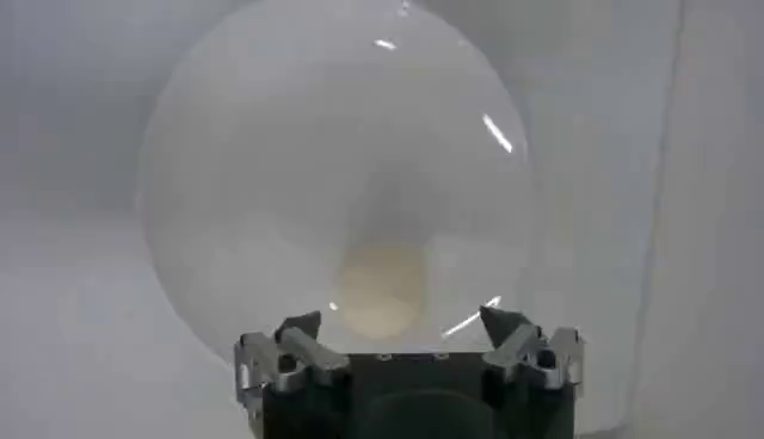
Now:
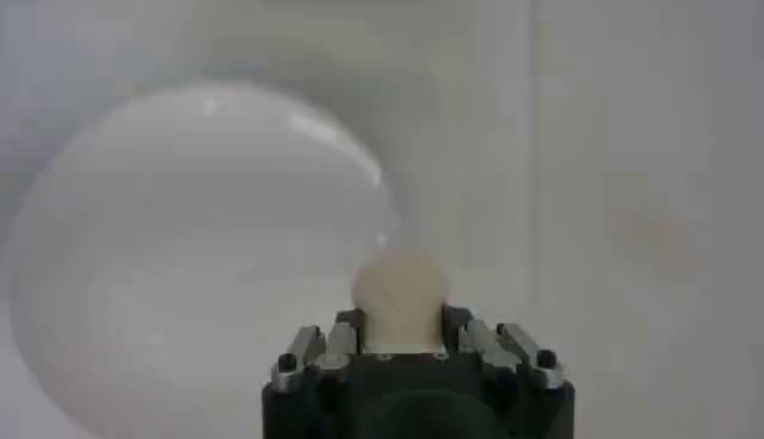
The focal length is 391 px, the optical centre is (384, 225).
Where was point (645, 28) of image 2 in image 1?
out of view
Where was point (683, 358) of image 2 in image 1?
out of view
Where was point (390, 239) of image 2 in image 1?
[516, 181]
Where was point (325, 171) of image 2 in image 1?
[457, 97]
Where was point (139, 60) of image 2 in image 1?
out of view
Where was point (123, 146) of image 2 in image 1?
[259, 42]
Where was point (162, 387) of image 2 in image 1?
[273, 309]
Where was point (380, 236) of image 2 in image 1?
[505, 177]
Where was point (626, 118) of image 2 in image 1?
out of view
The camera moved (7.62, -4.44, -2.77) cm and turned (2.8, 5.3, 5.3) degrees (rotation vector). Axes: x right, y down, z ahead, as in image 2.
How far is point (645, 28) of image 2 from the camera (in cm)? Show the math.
Same point in image 1: out of view, so can't triangulate
Depth: about 55.2 cm
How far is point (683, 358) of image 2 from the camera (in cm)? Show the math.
Same point in image 1: out of view, so can't triangulate
Depth: about 57.4 cm
